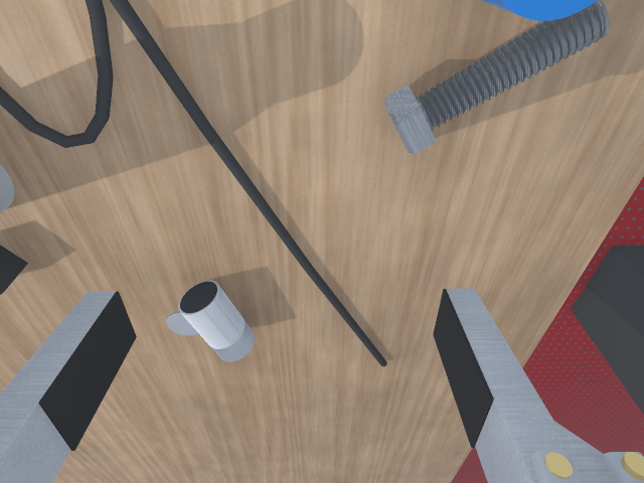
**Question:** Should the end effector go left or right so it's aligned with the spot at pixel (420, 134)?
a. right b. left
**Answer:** a

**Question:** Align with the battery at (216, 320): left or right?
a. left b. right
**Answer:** a

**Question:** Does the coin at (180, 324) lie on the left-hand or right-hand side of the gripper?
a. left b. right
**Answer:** a

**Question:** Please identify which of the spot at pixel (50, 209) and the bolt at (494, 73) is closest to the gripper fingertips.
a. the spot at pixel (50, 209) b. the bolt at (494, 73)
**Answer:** b

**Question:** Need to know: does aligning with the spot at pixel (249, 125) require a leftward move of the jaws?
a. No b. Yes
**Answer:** b

